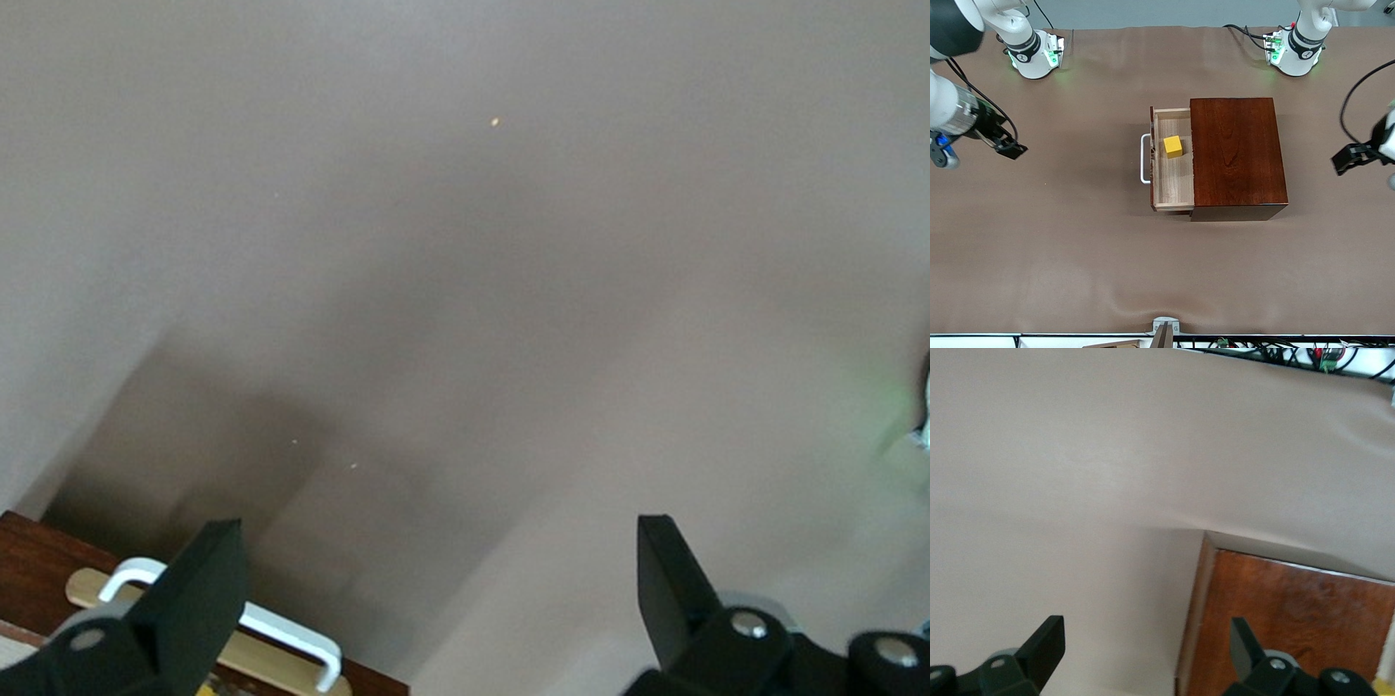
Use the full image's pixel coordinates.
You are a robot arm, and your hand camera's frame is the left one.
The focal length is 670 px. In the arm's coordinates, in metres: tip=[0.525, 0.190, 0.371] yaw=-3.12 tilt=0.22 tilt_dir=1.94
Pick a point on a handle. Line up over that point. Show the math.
Handle: at (293, 634)
Where the gripper would land: (427, 207)
Error right in the picture ≈ -0.102 m
Error up in the picture ≈ -0.255 m
Picture right, in the arm's axes = (cos(yaw), sin(yaw)) = (cos(-3.12), sin(-3.12)) = (-1.000, -0.022)
Picture up, in the arm's axes = (-sin(yaw), cos(yaw)) = (0.022, -1.000)
Move = error right × picture right + error up × picture up = -0.102 × (-1.000, -0.022) + (-0.255) × (0.022, -1.000) = (0.096, 0.257) m
Target = tip + move = (0.525, 0.190) + (0.096, 0.257) = (0.621, 0.447) m
Distance to move = √(0.096² + 0.257²) = 0.274 m
Lined up before moving (within 0.02 m)? 0.274 ≥ 0.02, so no
